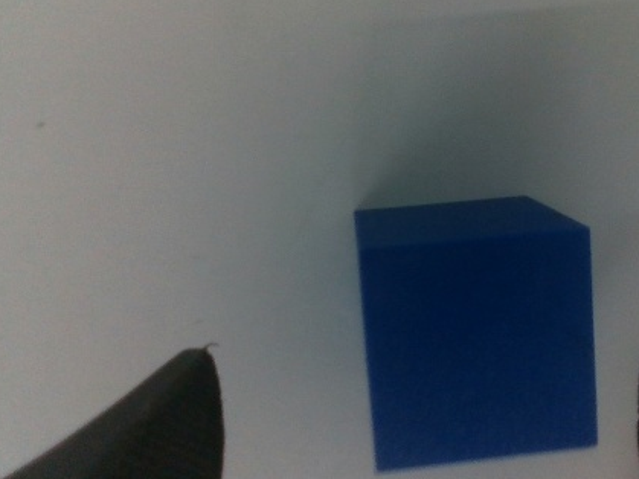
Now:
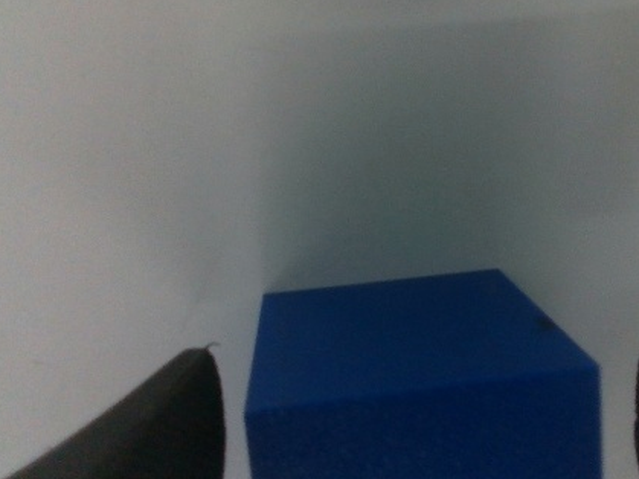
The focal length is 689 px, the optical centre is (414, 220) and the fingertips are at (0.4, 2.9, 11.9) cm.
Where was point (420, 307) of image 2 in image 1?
[470, 216]
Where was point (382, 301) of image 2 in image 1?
[442, 213]
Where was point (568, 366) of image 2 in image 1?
[569, 228]
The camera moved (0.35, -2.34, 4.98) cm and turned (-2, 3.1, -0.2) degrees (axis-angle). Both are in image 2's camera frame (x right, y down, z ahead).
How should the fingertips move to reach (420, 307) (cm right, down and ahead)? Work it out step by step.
Same point in image 1: (470, 216)
Lens distortion: small
Without the rotation = (470, 216) rotated by (2, -3.1, 0.2) degrees = (433, 192)
Parallax in y = 192 − 307 = -115 px
Pixels from centre = 192 − 220 = -28 px
Depth = (focal length × move down − pixels from centre × move ahead) ÷ parallax = (689 × (-2.34) − (-28) × 4.98) ÷ (-115) = (-1612.26 − (-139.44)) ÷ (-115) = -1472.82 ÷ (-115) = 12.8 cm
Right of the camera = (x − centre x) × depth ÷ focal length = (420 − 414) × 12.8 ÷ 689 = 0.1 cm
Down from the camera = (y − centre y) × depth ÷ focal length = (307 − 220) × 12.8 ÷ 689 = 1.6 cm
From the fingertips = (right, down, depth) − fingertips = (0.1, 1.6, 12.8) − (0.4, 2.9, 11.9) = (-0.3, -1.3, 0.9) cm
Is that point where the fingertips would close? maybe
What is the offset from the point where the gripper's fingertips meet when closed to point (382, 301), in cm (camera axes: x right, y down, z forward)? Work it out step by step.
Same point in image 1: (442, 213)
Lens distortion: small
Without the rotation = (442, 213) rotated by (2, -3.1, 0.2) degrees = (405, 189)
Parallax in y = 189 − 301 = -112 px
Pixels from centre = 189 − 220 = -31 px
Depth = (focal length × move down − pixels from centre × move ahead) ÷ parallax = (689 × (-2.34) − (-31) × 4.98) ÷ (-112) = (-1612.26 − (-154.38)) ÷ (-112) = -1457.88 ÷ (-112) = 13.0 cm
Right of the camera = (x − centre x) × depth ÷ focal length = (382 − 414) × 13.0 ÷ 689 = -0.6 cm
Down from the camera = (y − centre y) × depth ÷ focal length = (301 − 220) × 13.0 ÷ 689 = 1.5 cm
From the fingertips = (right, down, depth) − fingertips = (-0.6, 1.5, 13.0) − (0.4, 2.9, 11.9) = (-1.0, -1.4, 1.1) cm
Is that point where the fingertips would close? no
